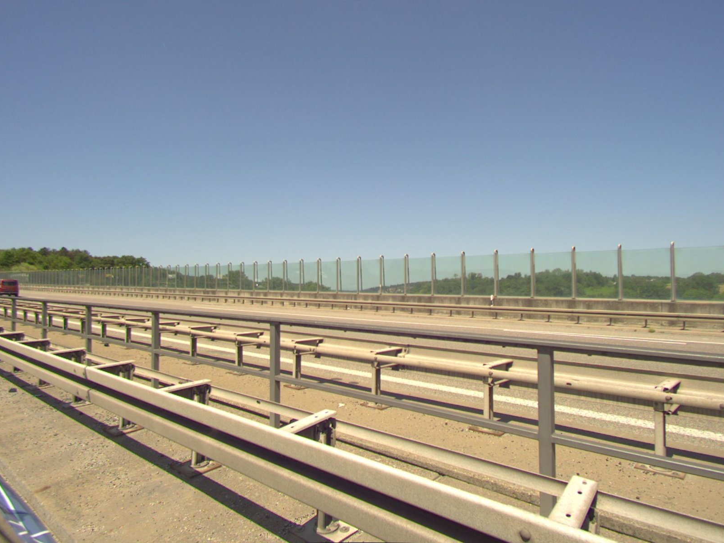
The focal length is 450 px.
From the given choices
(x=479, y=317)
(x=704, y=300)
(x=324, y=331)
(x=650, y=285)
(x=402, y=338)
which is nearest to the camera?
(x=402, y=338)

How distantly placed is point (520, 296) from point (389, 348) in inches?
566

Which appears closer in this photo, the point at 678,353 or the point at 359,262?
the point at 678,353

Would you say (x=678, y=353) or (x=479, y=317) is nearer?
(x=678, y=353)

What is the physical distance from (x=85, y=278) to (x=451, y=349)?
69692 mm

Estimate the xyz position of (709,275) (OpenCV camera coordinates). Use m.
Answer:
(14.19, 0.17, 18.47)

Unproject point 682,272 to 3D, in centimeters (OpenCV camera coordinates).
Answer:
(1353, 3, 1907)

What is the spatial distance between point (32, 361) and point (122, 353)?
3.80 metres

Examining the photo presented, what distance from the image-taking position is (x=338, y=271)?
105 feet

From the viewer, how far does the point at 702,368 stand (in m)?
8.84

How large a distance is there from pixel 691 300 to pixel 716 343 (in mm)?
4865

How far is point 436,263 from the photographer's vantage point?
88.6 feet

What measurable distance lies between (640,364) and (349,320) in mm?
15606

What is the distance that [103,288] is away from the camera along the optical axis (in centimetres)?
6131

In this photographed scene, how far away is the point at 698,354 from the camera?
11.2 metres

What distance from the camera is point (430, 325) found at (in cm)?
2078

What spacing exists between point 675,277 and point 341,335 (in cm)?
1466

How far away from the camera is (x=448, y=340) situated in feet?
46.2

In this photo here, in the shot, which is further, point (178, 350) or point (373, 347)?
point (373, 347)

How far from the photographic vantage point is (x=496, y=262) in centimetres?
2459

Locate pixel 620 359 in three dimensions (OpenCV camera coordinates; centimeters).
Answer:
(580, 192, 1018)

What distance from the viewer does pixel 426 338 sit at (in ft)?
47.6

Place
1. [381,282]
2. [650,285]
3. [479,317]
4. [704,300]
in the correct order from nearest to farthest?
[704,300], [650,285], [479,317], [381,282]
